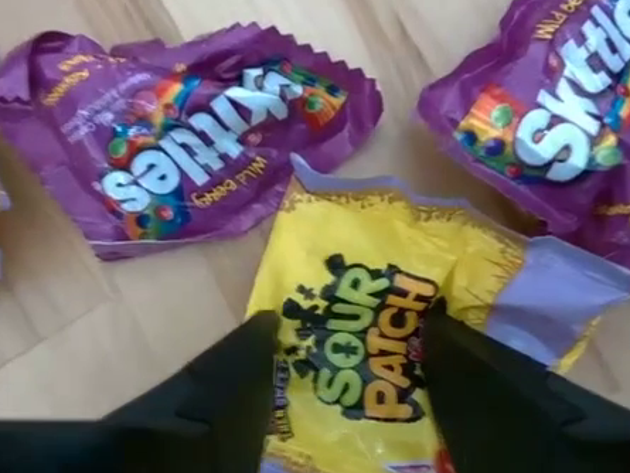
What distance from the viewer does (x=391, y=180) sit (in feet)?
0.286

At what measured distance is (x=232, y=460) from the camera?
0.065 meters

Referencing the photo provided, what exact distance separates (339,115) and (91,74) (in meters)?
0.044

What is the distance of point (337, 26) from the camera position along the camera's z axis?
0.287ft

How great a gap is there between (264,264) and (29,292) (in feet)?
0.159

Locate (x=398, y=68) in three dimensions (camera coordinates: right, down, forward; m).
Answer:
(0.016, -0.032, 0.087)

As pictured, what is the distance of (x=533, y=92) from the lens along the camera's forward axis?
0.071 metres

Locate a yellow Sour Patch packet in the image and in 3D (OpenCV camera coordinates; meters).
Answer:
[370, 363], at (0.011, 0.025, 0.091)

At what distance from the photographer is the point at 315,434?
9.4cm

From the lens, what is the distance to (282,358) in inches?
3.48

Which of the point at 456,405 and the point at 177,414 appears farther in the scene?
the point at 456,405

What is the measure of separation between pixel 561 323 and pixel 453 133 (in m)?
0.038

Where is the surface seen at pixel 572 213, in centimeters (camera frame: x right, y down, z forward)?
(4.3, -0.4, 7.8)

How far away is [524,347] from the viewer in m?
0.082

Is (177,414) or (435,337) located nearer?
(177,414)

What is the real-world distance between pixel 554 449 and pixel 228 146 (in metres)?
0.068

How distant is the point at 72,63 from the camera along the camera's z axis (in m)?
0.079
